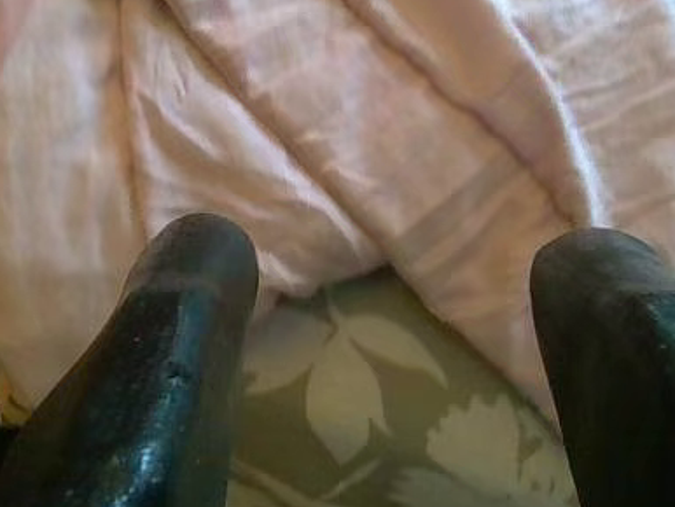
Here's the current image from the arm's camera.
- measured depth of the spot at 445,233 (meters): 0.219
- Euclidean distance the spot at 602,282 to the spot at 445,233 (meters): 0.137
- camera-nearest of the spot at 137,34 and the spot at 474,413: spot at 137,34
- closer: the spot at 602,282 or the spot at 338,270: spot at 602,282
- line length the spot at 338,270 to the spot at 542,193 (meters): 0.069
